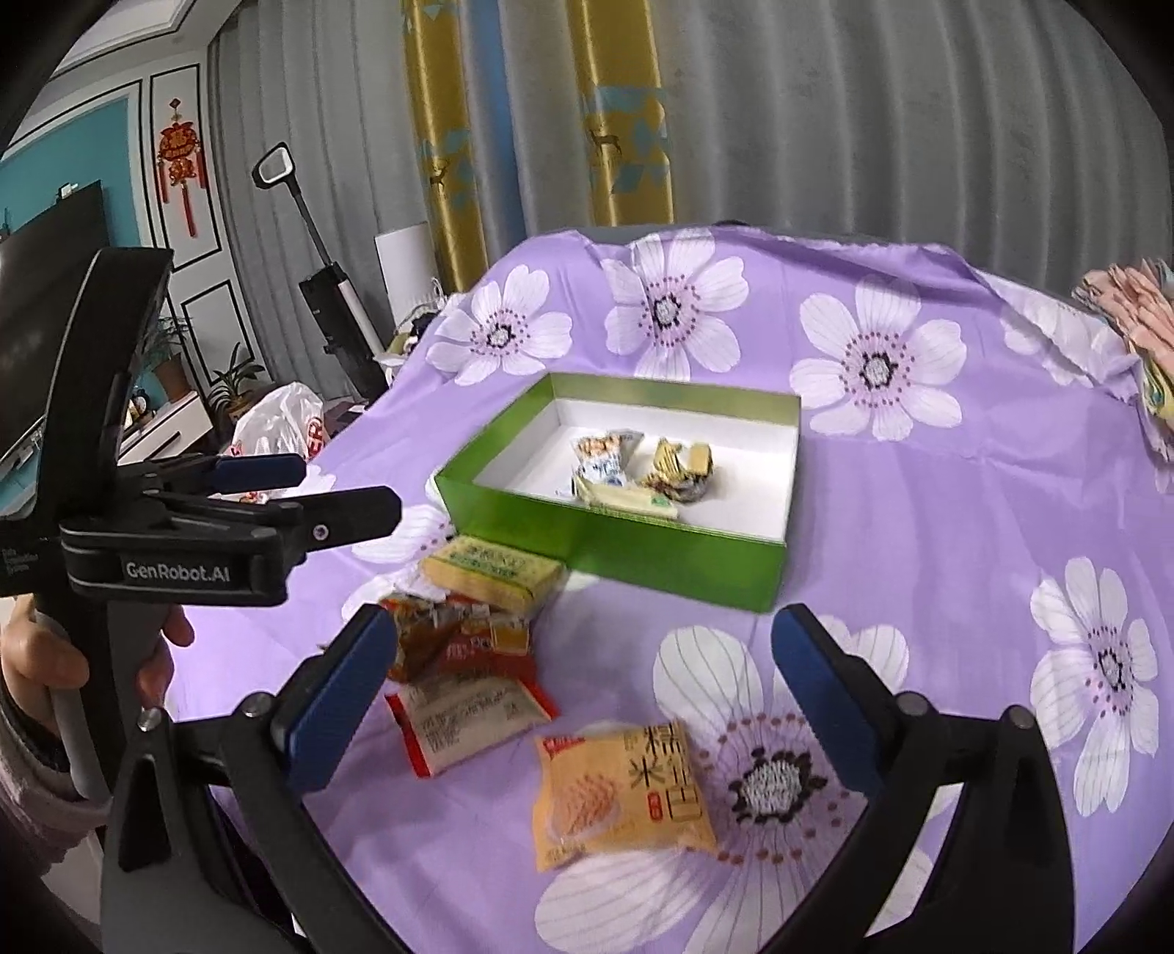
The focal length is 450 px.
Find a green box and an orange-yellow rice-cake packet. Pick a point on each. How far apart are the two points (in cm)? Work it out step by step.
Green box: at (607, 550), depth ≈ 31.2 cm
Orange-yellow rice-cake packet: at (625, 797), depth ≈ 17.5 cm
Gap across the image ≈ 10.2 cm
Depth gap = 31.2 - 17.5 = 13.7 cm
Straight-line distance = √(gap across the image² + depth gap²) = √(10.2² + 13.7²) = 17.1 cm
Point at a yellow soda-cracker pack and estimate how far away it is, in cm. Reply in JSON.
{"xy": [491, 572], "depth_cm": 32.2}
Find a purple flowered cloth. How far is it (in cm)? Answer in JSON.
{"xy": [953, 529], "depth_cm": 30.2}
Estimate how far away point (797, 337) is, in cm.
52.0
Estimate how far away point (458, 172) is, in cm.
103.5
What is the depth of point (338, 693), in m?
0.073
